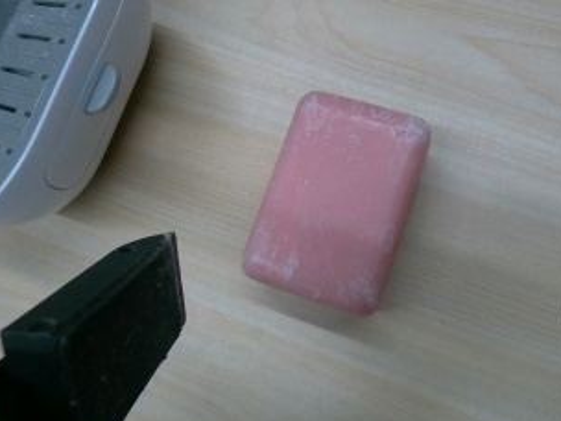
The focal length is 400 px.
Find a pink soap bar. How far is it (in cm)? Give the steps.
Location: (334, 209)
Endpoints: (306, 295), (367, 104)
Apparent size = √((367 - 306)² + (295 - 104)²) = 201 px
Actual size ≈ 7.3 cm
Depth = focal length · actual size / apparent size = 400 · 7.3 / 201 = 14.5 cm
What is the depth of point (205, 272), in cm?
17.7
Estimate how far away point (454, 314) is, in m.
0.160
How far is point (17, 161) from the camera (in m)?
0.133
